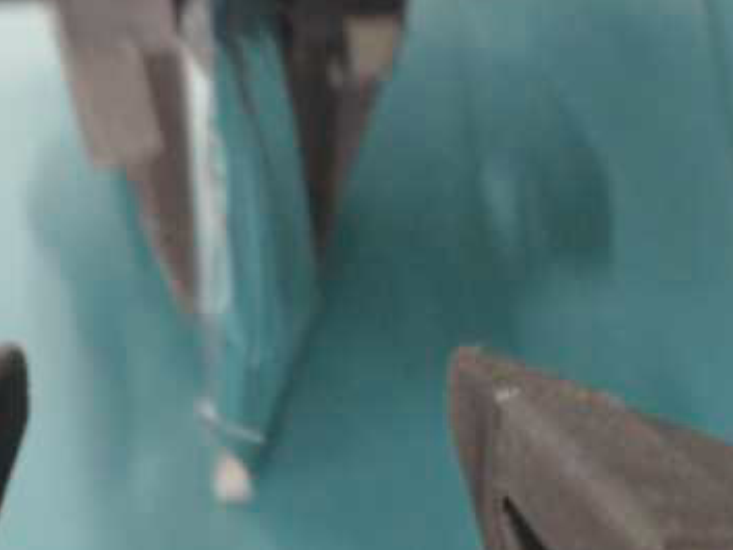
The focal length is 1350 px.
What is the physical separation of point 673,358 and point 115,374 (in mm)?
159

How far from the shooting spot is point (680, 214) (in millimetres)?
410

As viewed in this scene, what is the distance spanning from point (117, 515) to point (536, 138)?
0.168 metres

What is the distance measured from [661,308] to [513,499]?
0.925 feet

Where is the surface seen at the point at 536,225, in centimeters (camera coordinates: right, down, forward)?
(5.0, -1.5, 40.4)

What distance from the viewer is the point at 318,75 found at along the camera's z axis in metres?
0.325

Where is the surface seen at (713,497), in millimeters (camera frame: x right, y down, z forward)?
(25, 16, 97)

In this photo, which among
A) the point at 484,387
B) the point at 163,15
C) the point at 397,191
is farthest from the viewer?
the point at 397,191

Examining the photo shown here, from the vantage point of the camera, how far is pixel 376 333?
386 mm

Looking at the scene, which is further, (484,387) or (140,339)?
(140,339)

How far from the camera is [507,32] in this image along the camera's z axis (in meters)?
0.426

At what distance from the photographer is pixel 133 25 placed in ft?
1.010

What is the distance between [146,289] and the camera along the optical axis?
382mm

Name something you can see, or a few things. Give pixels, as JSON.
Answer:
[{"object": "bag", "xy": [250, 167]}]

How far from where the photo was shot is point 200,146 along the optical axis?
316 mm

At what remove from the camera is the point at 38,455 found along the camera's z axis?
360mm

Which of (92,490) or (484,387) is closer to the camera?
(484,387)
